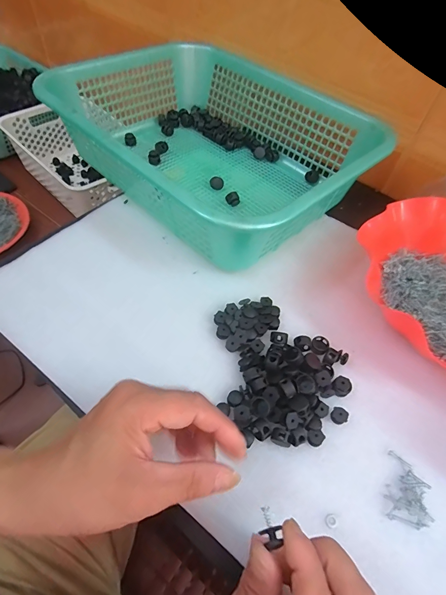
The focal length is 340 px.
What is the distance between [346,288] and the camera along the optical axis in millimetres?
389

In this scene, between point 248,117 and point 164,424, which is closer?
point 164,424

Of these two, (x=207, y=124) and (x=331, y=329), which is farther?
(x=207, y=124)

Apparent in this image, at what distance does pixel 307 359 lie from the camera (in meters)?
0.316

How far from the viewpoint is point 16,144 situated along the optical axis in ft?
2.511

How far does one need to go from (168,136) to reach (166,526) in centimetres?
56.5

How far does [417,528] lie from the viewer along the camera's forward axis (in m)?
0.259

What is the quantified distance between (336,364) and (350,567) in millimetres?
178

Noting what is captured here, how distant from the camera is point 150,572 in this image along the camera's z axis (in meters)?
0.434

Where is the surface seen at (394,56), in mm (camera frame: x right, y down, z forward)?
(206, -291, 414)

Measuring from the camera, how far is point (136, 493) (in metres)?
0.193

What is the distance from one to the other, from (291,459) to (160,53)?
1.931 ft

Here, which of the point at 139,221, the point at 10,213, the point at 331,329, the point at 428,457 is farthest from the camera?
the point at 10,213

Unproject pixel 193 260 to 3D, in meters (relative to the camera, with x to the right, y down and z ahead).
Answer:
(-0.034, -0.043, 0.396)

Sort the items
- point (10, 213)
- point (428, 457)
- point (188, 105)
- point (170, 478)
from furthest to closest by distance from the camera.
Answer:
point (10, 213)
point (188, 105)
point (428, 457)
point (170, 478)

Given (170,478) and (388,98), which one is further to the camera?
(388,98)

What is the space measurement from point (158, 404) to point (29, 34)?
50.02 inches

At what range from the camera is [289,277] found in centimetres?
39.3

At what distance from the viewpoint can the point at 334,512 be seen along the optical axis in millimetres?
264

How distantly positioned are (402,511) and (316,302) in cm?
19.9

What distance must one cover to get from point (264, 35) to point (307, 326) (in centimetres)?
46.3

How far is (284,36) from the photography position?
20.04 inches

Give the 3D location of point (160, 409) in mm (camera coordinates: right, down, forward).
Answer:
(-37, 66, 203)
